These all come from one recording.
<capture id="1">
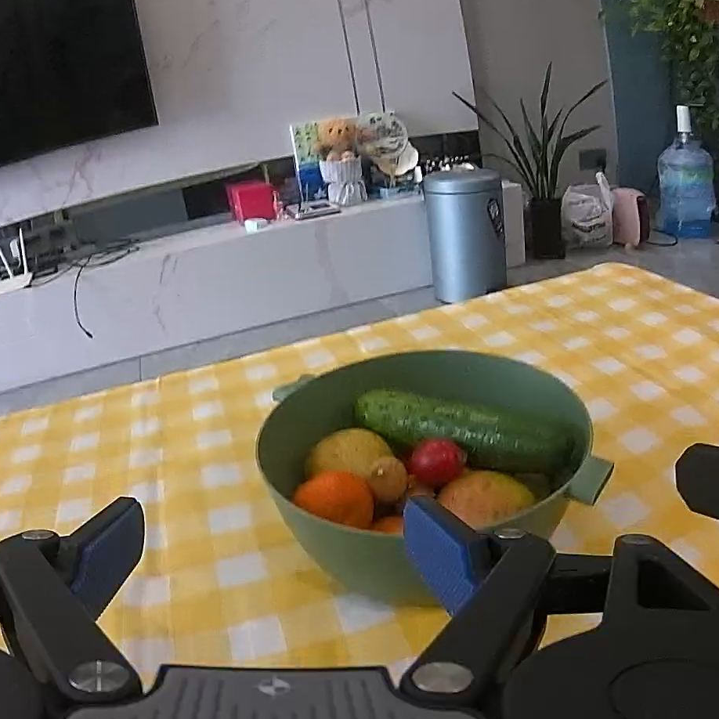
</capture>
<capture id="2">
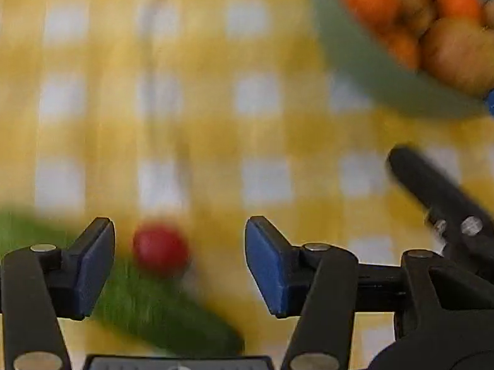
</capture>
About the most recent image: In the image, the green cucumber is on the left.
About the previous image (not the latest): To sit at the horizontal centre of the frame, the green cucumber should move left.
